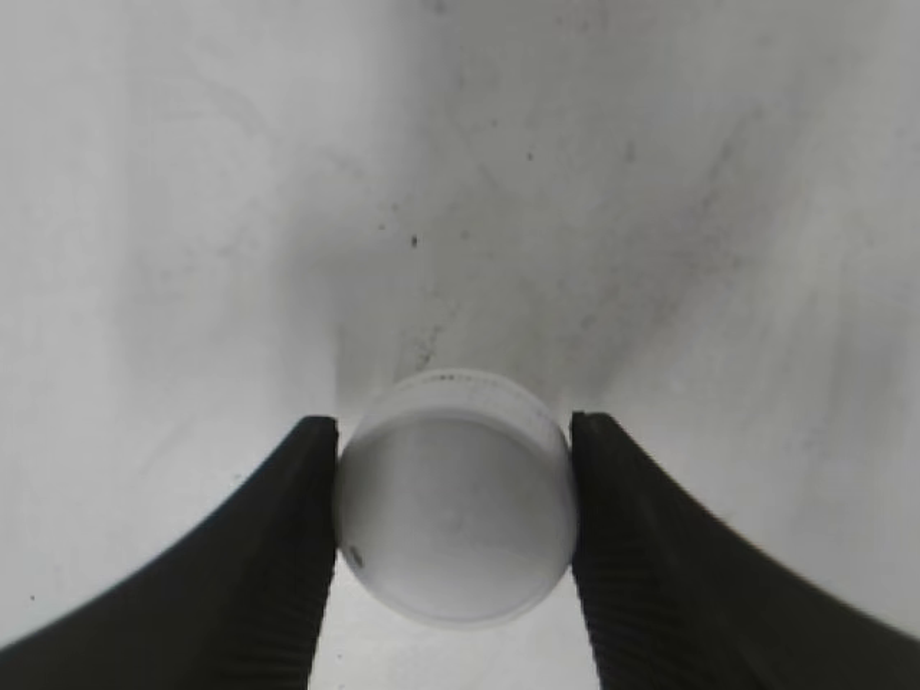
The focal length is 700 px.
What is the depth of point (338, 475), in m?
0.112
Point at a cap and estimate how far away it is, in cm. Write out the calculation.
Location: (456, 496)
Endpoints: (456, 370), (456, 626)
Span in the image = 626 - 370 = 256 px
True span ≈ 4.0 cm
Depth = focal length × true span / span in the image = 700 × 4.0 / 256 = 10.9 cm
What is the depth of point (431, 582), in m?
0.109
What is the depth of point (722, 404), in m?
0.132
